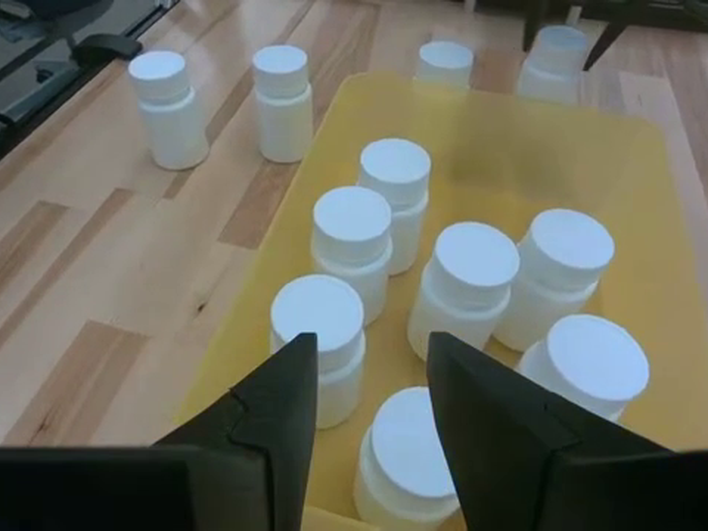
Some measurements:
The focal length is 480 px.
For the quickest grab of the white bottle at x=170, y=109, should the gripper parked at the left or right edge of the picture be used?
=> left
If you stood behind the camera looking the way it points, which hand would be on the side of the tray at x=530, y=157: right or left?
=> right
